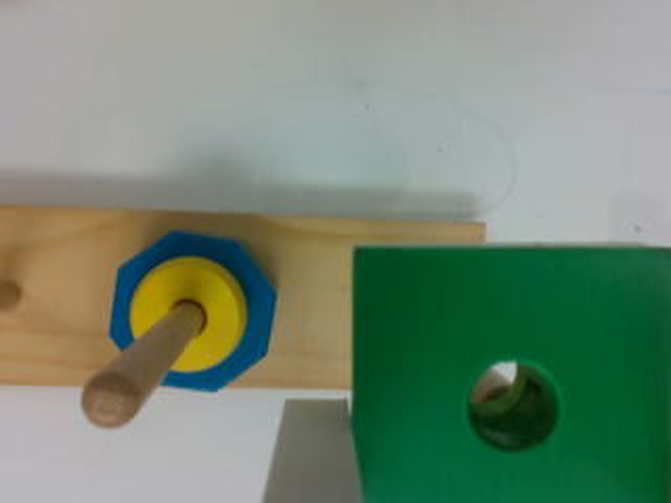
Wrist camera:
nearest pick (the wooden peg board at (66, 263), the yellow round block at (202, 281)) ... the yellow round block
